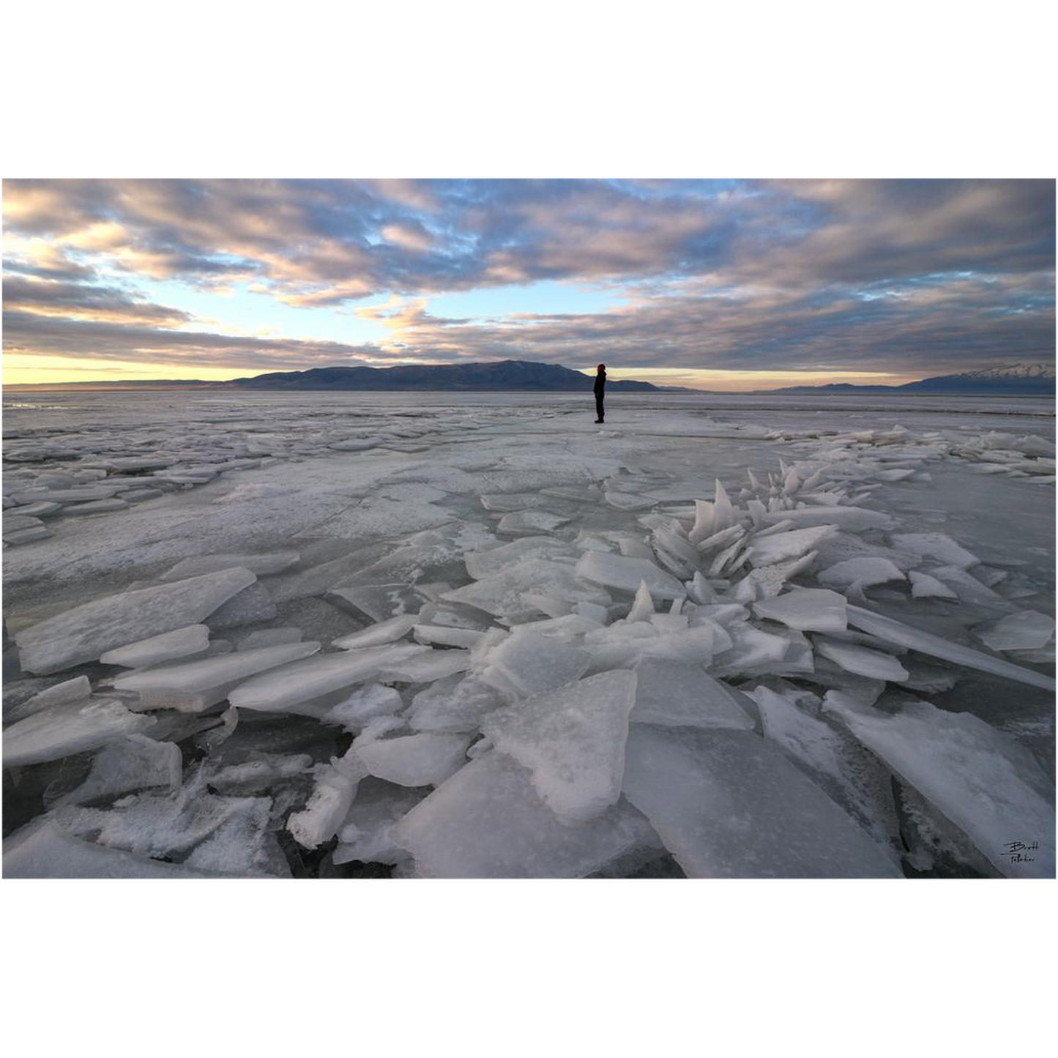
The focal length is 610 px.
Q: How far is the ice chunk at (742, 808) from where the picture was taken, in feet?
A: About 4 feet
